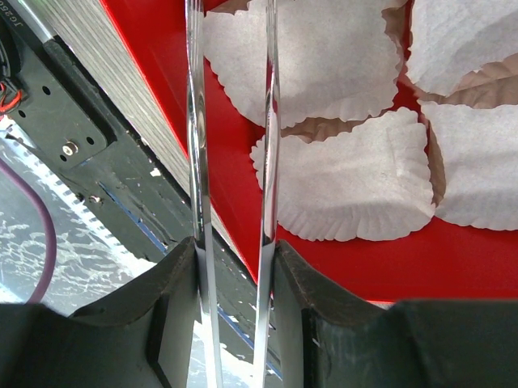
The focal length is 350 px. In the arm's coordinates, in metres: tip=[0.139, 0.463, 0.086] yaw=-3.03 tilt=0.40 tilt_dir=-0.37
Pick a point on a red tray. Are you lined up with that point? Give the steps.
Red tray: at (451, 262)
Going straight down, the gripper lands at: (269, 173)
Offset right in the image ≈ 0.091 m
Offset up in the image ≈ -0.011 m
Image right, in the arm's axes = (cos(yaw), sin(yaw)) = (cos(-3.03), sin(-3.03)) = (-0.994, -0.111)
Image up, in the arm's axes = (-sin(yaw), cos(yaw)) = (0.111, -0.994)
Move = offset right × image right + offset up × image up = 0.091 × (-0.994, -0.111) + (-0.011) × (0.111, -0.994) = (-0.092, 0.001) m
Target = tip + move = (0.139, 0.463) + (-0.092, 0.001) = (0.047, 0.464) m
Distance to move = √((-0.092)² + 0.001²) = 0.092 m
Lined up (within 0.02 m)? 0.092 ≥ 0.02, so no
